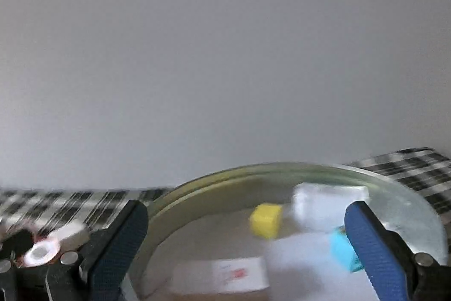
- Where along the depth axis is the yellow studded toy brick, counting from the camera? Roughly is fine. Say it as you would aloud.
- eleven inches
- Is the yellow studded toy brick more than 0.57 inches in width? (Y/N)
- Y
